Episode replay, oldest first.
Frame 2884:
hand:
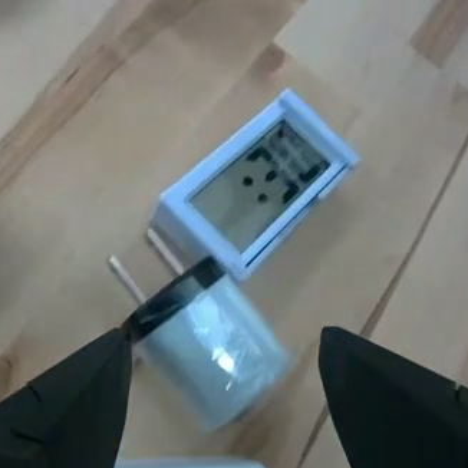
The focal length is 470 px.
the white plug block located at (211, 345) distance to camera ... 10.9 centimetres.
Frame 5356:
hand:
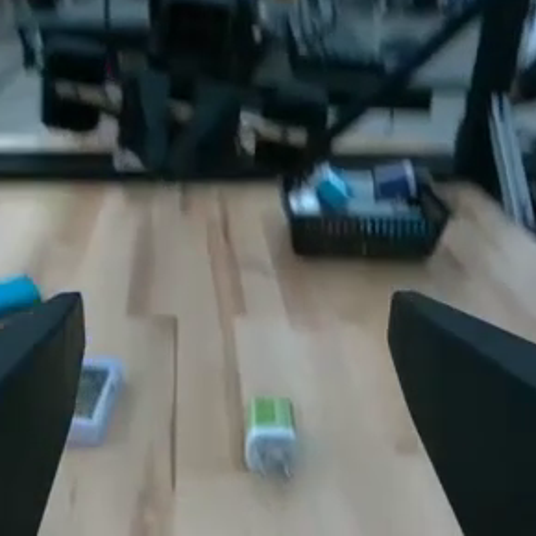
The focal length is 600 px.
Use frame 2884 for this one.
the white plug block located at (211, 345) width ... 3.4 centimetres.
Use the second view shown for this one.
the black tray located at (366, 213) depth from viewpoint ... 54.4 centimetres.
